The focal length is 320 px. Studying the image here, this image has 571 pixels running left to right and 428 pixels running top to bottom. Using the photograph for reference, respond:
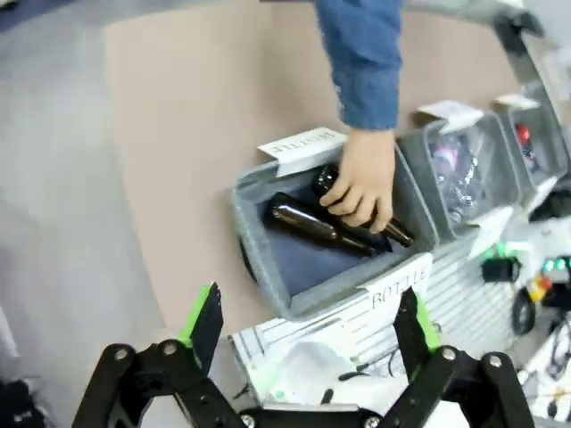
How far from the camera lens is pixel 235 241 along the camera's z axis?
510 mm

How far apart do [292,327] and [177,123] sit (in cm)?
44.8

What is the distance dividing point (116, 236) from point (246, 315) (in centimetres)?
91.6

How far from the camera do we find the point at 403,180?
51.9cm

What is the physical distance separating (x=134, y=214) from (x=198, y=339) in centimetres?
40.9

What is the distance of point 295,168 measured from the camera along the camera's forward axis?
0.489m

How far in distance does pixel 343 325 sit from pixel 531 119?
856mm

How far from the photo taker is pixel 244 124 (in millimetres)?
535

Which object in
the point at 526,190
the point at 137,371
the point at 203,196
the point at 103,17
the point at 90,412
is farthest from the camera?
the point at 103,17

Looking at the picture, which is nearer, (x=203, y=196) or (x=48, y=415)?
(x=203, y=196)

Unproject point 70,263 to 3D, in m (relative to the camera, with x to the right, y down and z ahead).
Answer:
(-0.868, 0.181, 1.097)

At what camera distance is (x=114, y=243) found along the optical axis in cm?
116.9

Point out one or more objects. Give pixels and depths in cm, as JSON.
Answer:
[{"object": "bottles", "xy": [315, 226], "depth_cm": 49.9}]

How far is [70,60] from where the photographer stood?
117.2 cm

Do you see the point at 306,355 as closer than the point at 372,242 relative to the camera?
No

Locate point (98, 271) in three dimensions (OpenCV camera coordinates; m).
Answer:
(-0.746, 0.211, 1.135)

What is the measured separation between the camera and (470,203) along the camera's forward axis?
0.638 m

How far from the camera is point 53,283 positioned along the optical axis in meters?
1.062
